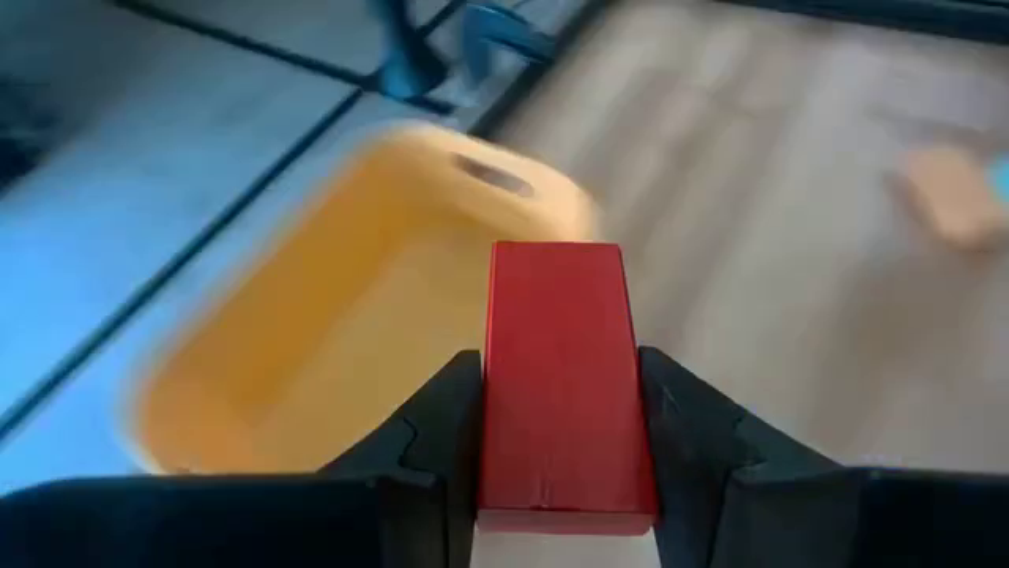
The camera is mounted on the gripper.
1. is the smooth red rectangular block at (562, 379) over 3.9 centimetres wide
No.
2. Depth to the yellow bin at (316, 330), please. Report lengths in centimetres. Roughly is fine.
28 centimetres.
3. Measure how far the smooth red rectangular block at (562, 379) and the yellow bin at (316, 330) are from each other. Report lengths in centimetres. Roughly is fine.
22 centimetres.
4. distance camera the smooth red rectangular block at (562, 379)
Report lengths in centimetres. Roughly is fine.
9 centimetres.
